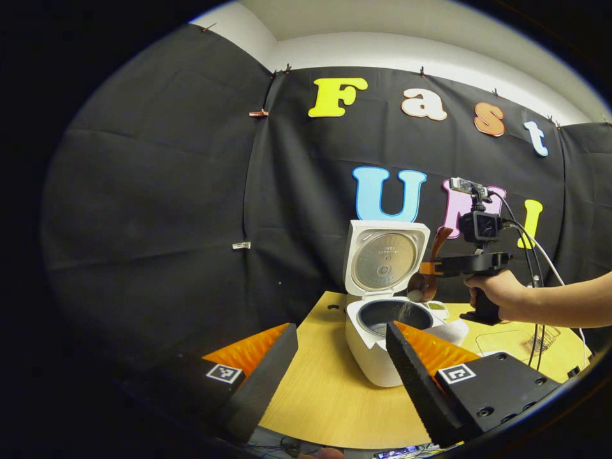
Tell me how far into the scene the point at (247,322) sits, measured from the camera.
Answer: 0.97 meters
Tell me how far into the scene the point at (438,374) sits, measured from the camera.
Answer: 0.05 meters
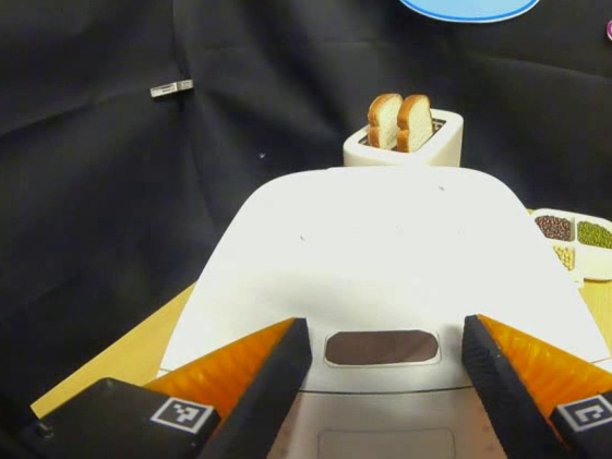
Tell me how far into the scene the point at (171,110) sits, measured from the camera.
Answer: 0.77 meters
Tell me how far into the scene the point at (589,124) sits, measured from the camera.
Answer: 0.41 meters
